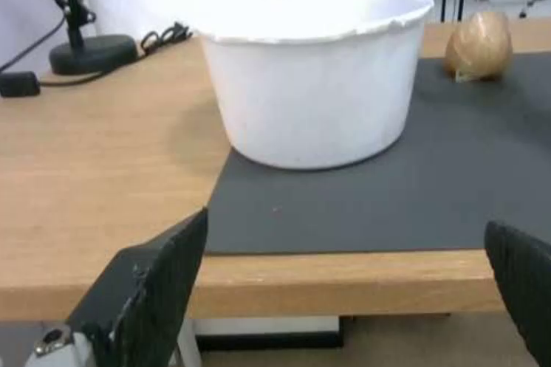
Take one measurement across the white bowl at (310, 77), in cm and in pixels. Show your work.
Physical span ≈ 18.6 cm
Opposite edges: (212, 83), (415, 72)
Apparent span = √((415 - 212)² + (83 - 72)²) = 203 px
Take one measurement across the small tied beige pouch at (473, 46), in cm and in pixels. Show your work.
Physical span ≈ 8.1 cm
Opposite edges: (446, 48), (512, 44)
Apparent span = √((512 - 446)² + (48 - 44)²) = 66 px
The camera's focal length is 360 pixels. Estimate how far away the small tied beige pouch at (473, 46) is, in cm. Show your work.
Depth = focal length × physical span / apparent span = 360 × 8.1 / 66 = 44.2 cm
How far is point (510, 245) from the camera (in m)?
0.113
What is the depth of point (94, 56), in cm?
62.3
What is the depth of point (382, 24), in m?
0.268
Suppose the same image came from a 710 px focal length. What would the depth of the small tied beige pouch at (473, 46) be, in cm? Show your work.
Depth = focal length × physical span / apparent span = 710 × 8.1 / 66 = 87.1 cm
